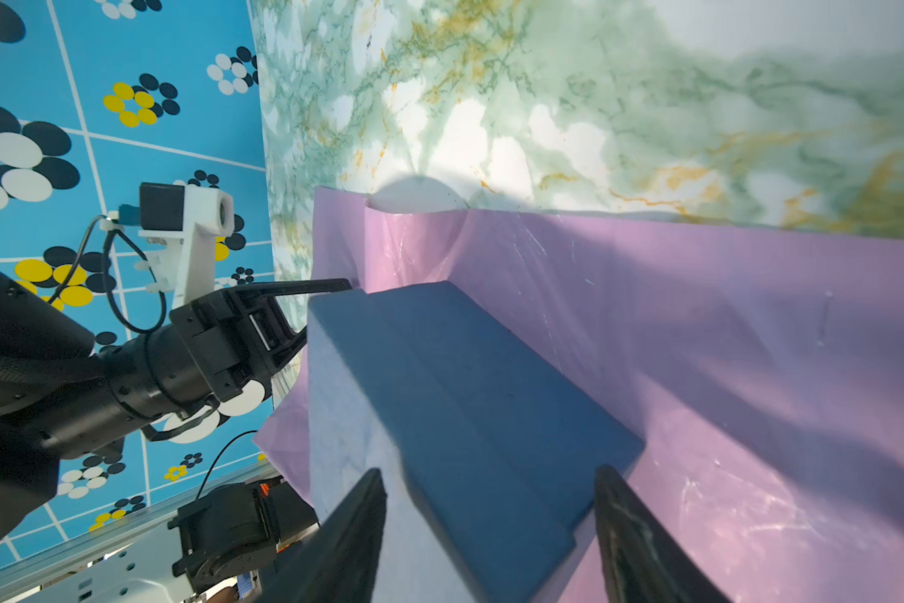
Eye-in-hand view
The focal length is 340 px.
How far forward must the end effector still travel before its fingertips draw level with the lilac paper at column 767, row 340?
1.5 cm

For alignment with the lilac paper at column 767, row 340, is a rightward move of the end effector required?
yes

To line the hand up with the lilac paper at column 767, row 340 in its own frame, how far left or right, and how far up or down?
7.7 cm right and 3.5 cm up

